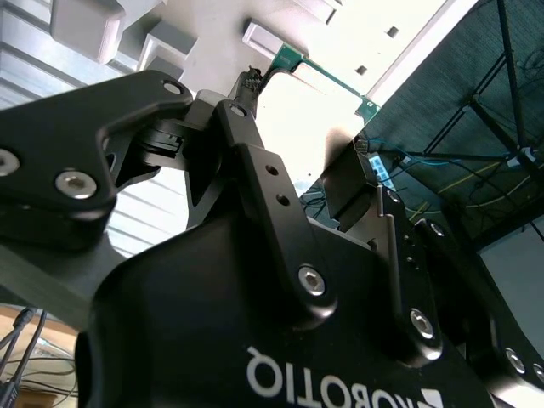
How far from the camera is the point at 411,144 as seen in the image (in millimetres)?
1294

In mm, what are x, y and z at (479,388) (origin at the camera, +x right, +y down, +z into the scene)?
(52, 46, 82)

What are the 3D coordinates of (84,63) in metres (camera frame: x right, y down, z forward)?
(-0.177, -0.133, 0.318)

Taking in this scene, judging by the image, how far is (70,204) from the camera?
0.061m

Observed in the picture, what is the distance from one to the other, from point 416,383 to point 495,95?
1.361 m

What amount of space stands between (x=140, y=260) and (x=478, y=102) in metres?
1.370

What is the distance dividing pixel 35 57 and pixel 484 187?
1542 mm

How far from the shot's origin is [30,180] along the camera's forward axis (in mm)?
60

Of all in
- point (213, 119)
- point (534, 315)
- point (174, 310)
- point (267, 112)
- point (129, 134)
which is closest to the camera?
point (174, 310)

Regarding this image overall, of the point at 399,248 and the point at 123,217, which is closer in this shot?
the point at 399,248

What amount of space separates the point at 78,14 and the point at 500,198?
5.421 feet

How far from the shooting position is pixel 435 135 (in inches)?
49.74

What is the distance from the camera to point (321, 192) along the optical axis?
148.1 cm

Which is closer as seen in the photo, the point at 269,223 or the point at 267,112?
the point at 269,223

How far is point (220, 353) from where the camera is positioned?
0.193 feet

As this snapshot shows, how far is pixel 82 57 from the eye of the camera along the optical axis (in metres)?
0.314

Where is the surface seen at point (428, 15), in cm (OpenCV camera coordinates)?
(13.3, -15.7, 28.0)

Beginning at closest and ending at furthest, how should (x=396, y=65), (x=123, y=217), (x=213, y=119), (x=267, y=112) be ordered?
(x=213, y=119)
(x=267, y=112)
(x=396, y=65)
(x=123, y=217)

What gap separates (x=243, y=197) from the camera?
0.294ft

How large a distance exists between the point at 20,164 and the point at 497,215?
176.4 centimetres

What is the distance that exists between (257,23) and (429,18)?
145 millimetres

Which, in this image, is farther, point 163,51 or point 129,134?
point 163,51

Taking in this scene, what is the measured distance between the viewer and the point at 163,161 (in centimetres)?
11.5
